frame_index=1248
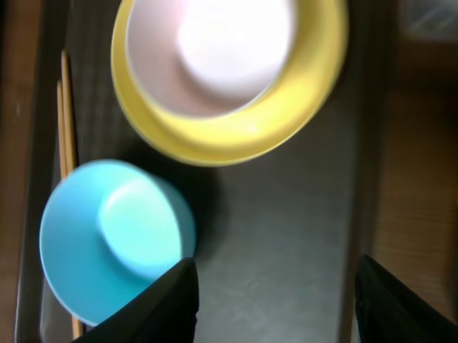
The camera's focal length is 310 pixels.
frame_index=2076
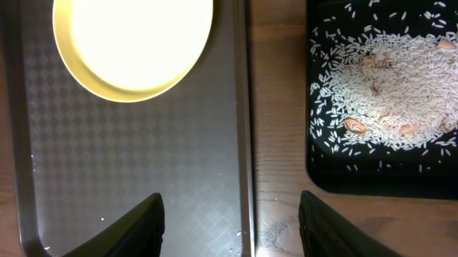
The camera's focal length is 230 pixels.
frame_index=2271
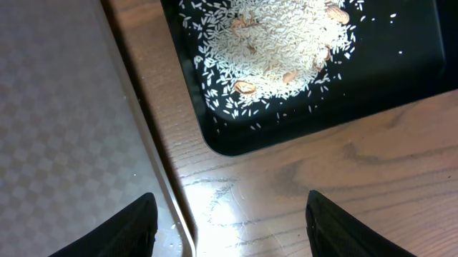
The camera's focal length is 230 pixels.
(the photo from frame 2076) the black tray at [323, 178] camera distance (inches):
8.9
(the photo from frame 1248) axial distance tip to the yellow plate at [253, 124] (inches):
6.5
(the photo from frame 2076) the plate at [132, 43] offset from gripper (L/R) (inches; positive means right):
-4.2
